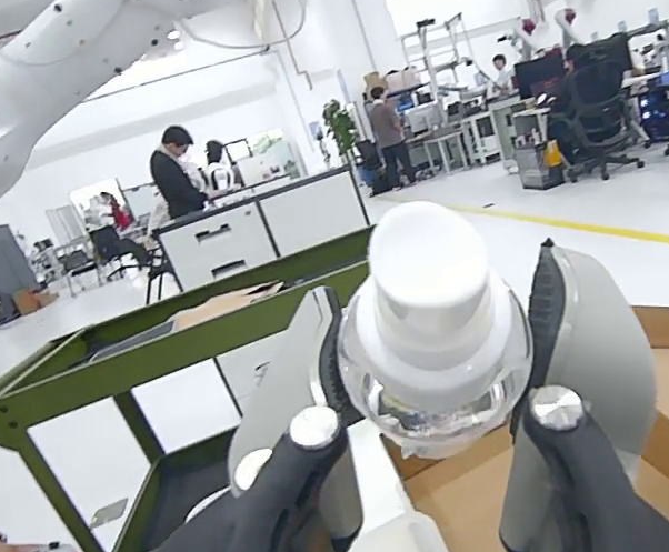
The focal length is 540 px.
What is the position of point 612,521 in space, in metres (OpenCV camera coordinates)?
(0.037, 0.034, 0.064)

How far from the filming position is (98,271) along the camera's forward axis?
23.745 ft

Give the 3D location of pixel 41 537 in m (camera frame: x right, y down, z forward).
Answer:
(-1.134, 1.018, 2.251)

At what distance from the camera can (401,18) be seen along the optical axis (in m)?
7.060

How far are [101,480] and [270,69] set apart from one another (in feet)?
20.185

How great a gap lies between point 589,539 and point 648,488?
43.5 cm

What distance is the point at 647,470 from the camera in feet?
1.379

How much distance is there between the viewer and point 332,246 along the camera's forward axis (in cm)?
116.4

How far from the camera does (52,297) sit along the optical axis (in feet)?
23.947

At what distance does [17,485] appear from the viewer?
2844mm

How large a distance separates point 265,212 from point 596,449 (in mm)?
2039

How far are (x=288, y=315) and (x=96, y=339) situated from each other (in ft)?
1.701

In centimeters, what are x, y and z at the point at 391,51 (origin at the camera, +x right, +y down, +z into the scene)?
(69.3, -293.0, 703.5)

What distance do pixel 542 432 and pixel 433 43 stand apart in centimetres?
762.1

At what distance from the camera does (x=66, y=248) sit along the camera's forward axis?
25.032 ft

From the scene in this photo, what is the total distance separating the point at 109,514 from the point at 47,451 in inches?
47.28

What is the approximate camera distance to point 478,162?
690.0 cm

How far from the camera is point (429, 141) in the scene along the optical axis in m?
6.874
